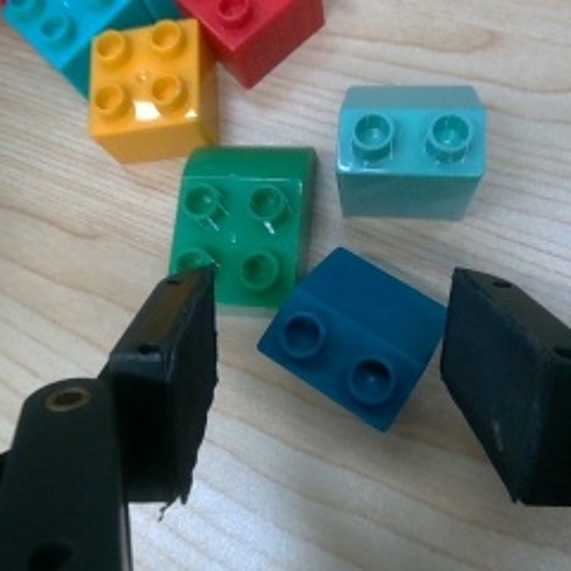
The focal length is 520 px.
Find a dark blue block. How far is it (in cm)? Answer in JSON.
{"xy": [353, 336], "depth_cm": 10.8}
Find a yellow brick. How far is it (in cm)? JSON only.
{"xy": [153, 98], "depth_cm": 13.4}
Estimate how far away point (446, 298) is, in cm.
13.3
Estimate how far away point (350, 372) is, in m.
0.107
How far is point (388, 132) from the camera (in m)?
0.110
